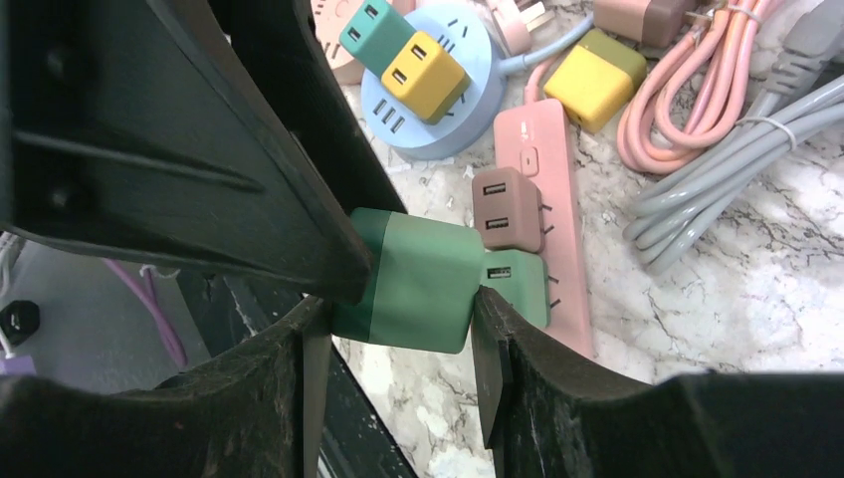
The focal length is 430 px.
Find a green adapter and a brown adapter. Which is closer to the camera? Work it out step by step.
Green adapter: pixel (411, 314), depth ≈ 13.5 cm
Brown adapter: pixel (505, 193), depth ≈ 21.7 cm
Compare the depths: 13.5 < 21.7
Answer: green adapter
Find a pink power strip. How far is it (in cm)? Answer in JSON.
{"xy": [531, 126], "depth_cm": 26.1}
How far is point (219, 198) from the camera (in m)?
0.103
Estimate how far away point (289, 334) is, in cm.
9.8
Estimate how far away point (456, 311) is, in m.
0.135
